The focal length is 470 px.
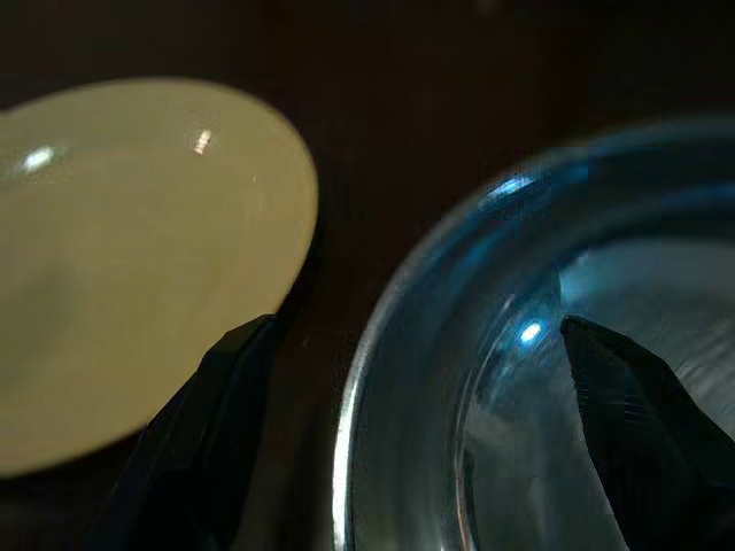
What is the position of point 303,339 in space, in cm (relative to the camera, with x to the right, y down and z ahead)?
(-2.3, 2.4, 16.1)

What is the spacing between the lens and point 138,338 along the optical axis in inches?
6.53

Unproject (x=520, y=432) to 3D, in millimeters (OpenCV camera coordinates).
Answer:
(44, 47, 133)

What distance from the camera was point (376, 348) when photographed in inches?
4.76

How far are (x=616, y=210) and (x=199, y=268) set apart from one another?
0.502ft

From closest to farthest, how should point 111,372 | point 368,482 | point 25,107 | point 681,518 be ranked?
point 681,518
point 368,482
point 111,372
point 25,107

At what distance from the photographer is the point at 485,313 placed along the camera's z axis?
0.14m

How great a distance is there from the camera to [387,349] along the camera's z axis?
12.4 cm

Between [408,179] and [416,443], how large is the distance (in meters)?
0.12

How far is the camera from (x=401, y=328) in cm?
12.7

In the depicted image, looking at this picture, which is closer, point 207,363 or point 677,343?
point 207,363

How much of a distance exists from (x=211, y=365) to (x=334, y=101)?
0.634ft

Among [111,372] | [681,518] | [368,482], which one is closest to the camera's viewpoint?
[681,518]

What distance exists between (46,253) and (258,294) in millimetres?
106

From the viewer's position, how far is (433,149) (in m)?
0.22

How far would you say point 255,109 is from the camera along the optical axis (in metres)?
0.22

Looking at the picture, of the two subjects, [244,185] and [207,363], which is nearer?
[207,363]

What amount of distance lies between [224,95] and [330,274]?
0.11 meters

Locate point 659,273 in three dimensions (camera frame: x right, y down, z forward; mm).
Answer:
(95, 1, 152)

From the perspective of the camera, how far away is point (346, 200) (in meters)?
0.20

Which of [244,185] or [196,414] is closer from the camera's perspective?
[196,414]

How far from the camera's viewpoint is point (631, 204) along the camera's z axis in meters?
0.15

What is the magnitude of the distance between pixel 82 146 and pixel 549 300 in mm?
228
